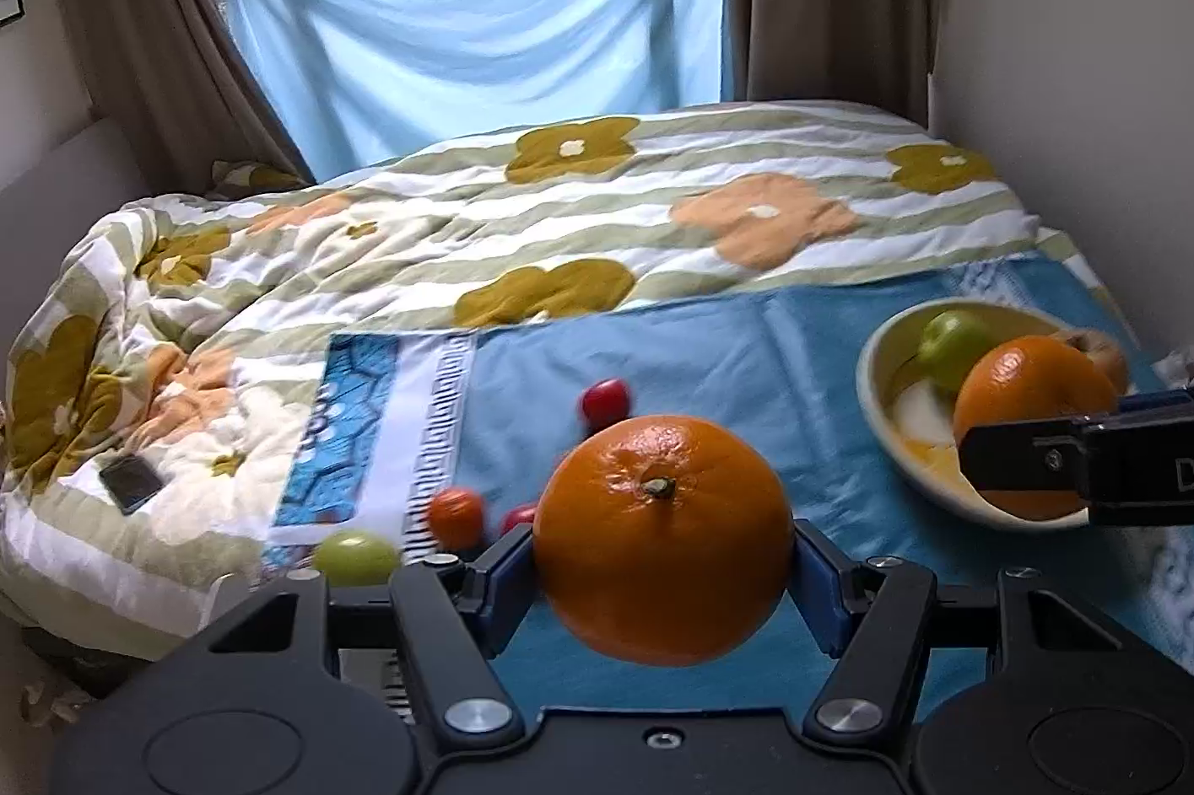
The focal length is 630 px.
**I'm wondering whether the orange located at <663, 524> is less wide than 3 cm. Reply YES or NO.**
NO

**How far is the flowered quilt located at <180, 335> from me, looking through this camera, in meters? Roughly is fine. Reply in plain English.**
The range from the camera to the flowered quilt located at <180, 335> is 0.85 m.

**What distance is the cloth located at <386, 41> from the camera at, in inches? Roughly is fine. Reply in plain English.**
Measured from the camera, the cloth located at <386, 41> is 52 in away.

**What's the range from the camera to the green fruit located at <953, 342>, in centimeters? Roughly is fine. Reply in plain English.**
In camera coordinates, the green fruit located at <953, 342> has a depth of 37 cm.

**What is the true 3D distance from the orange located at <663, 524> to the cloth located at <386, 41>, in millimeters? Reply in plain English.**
The 3D distance between the orange located at <663, 524> and the cloth located at <386, 41> comes to 1682 mm.

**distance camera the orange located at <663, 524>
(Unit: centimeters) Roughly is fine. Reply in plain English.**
The camera is separated from the orange located at <663, 524> by 12 cm.

